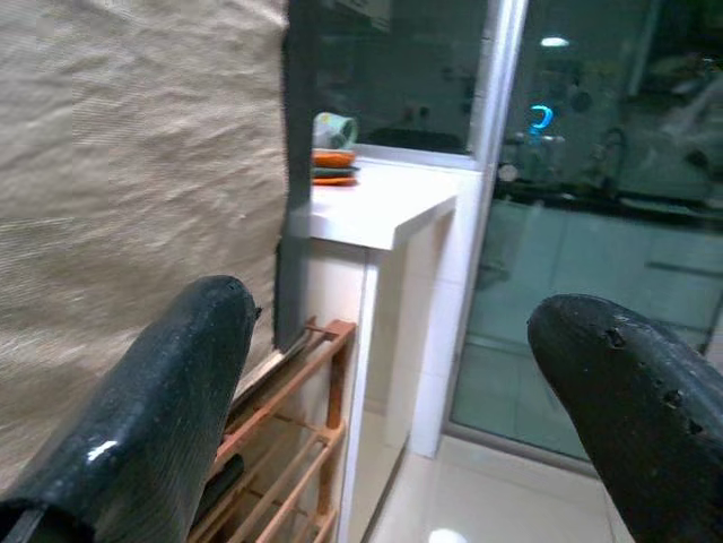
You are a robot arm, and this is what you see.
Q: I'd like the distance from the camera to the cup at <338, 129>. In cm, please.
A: Its depth is about 88.9 cm.
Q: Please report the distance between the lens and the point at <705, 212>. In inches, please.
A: 38.1 in or so.
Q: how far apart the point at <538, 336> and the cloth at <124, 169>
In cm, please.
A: roughly 26.4 cm
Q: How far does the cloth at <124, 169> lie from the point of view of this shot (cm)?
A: 27.8 cm or so.
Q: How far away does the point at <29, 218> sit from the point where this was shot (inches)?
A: 9.3 in.
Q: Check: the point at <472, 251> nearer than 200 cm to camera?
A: yes
